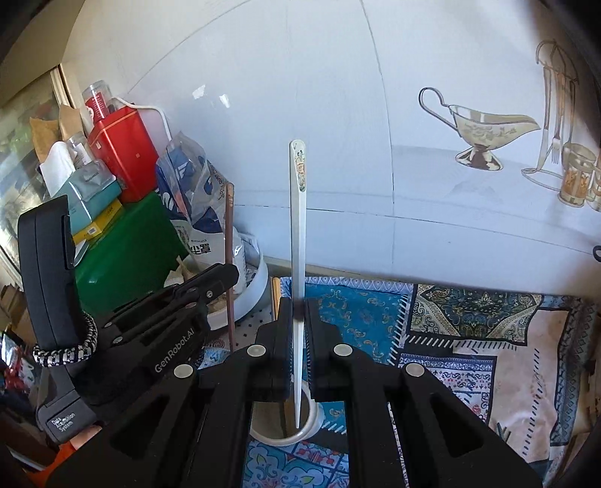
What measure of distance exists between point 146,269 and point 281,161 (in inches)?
13.04

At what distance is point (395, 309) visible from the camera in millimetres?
360

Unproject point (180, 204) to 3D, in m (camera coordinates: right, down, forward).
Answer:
(-0.130, -0.051, 0.241)

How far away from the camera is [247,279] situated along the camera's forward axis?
0.36 metres

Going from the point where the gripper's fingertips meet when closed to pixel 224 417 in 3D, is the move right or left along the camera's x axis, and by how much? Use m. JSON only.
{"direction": "left", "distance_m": 0.020}

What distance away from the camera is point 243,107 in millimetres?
248

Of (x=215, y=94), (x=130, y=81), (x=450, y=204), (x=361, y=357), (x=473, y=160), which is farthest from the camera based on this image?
(x=130, y=81)

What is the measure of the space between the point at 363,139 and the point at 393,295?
25.1 cm

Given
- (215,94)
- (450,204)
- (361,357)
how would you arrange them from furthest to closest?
(215,94) > (450,204) > (361,357)

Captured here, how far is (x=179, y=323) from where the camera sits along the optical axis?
4.01 inches

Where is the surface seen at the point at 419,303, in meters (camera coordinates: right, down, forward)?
(0.209, 0.092, 0.339)

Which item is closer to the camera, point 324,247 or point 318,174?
point 318,174

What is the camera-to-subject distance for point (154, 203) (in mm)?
390

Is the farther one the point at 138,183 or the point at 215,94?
the point at 138,183

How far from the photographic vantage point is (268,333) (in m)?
0.09

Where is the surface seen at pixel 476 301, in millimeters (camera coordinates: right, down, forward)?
(276, 81, 264)

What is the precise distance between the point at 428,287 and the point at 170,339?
1.093ft

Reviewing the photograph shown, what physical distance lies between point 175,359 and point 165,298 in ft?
0.24

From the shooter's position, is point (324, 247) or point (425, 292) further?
point (324, 247)

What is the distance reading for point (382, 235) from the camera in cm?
30.1

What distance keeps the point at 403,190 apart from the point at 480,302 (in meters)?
0.22

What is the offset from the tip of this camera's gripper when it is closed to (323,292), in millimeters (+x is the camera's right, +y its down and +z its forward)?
(55, 45, 294)

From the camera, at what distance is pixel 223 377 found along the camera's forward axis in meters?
0.06

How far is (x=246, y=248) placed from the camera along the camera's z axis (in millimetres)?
385

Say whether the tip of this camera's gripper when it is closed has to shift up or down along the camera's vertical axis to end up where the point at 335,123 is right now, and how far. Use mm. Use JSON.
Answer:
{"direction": "up", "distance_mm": 170}

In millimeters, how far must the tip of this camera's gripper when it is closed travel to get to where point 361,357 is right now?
60

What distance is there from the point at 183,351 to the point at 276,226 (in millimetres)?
305
